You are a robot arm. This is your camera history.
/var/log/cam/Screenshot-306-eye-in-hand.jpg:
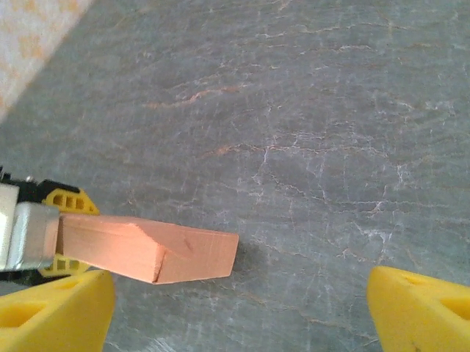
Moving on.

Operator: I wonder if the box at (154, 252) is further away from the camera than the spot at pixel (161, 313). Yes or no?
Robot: No
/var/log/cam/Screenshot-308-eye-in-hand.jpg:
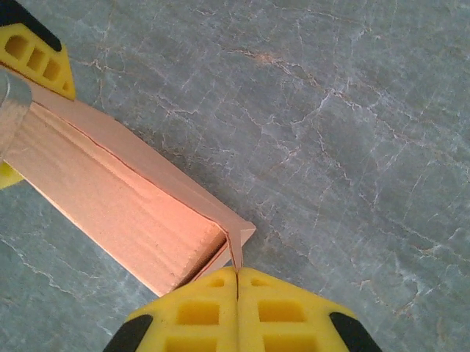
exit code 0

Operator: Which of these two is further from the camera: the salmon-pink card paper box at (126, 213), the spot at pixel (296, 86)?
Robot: spot at pixel (296, 86)
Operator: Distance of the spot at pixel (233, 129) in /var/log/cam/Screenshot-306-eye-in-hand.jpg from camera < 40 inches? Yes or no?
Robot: Yes
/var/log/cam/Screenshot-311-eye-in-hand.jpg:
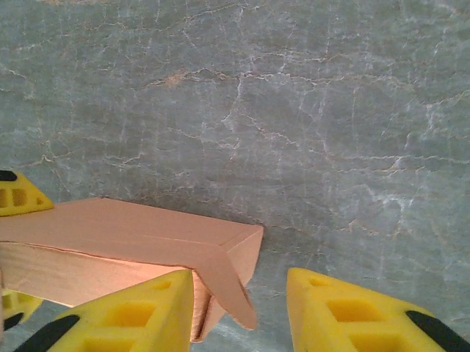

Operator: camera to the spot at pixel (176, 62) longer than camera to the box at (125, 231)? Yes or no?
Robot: Yes
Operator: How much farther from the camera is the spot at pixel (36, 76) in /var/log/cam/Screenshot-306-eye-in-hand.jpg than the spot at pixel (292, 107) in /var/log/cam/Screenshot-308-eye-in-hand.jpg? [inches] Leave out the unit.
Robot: 16.8
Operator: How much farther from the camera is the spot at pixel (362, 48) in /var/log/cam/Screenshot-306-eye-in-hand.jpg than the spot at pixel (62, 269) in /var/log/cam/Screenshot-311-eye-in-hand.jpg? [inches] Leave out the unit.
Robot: 9.1
